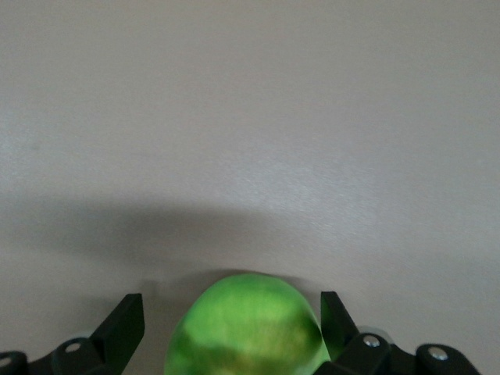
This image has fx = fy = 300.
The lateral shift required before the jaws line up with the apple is 11 millimetres right.
